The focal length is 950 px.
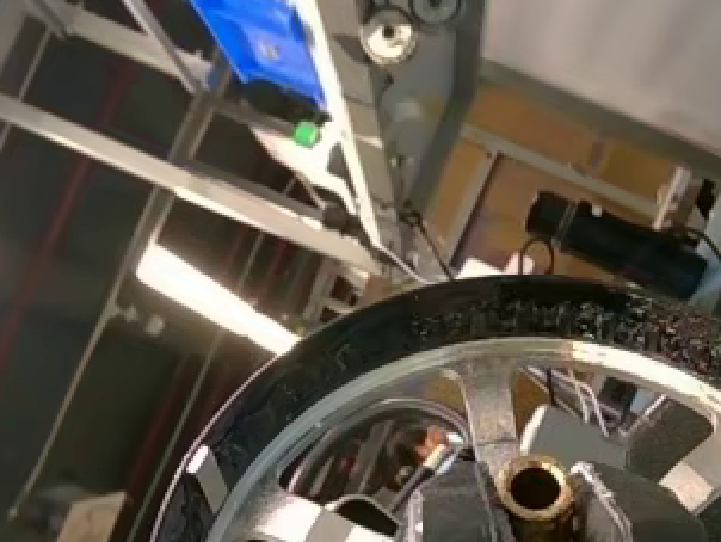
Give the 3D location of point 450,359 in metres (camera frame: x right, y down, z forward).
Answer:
(0.011, 0.011, 0.113)

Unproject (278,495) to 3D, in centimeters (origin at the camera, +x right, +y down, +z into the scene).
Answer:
(-1.0, 2.9, 11.9)

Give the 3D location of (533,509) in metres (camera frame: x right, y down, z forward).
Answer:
(0.018, 0.025, 0.096)

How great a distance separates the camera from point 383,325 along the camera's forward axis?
0.119 metres

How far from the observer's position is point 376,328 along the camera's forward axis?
0.119 meters

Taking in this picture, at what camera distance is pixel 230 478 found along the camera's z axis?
116mm

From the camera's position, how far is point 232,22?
0.760 m

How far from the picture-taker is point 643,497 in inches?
3.25

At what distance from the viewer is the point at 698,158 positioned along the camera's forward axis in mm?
1301

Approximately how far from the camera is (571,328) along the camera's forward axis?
0.118 meters

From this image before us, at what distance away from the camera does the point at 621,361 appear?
116 mm

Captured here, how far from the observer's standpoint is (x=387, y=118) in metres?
0.802
